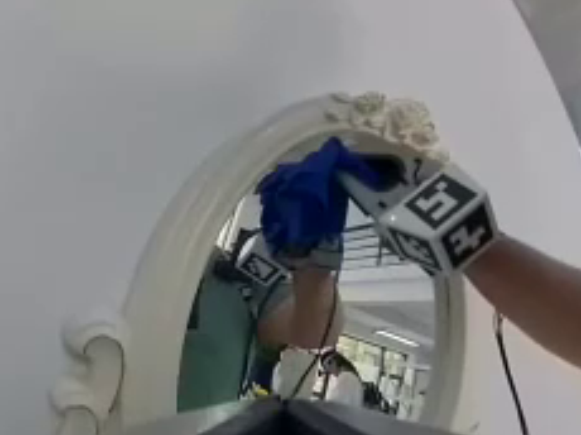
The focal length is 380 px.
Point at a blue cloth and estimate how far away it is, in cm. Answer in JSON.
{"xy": [304, 201], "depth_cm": 42.8}
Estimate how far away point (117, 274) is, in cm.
33.0
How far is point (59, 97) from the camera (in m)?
0.327
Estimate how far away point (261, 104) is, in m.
0.453
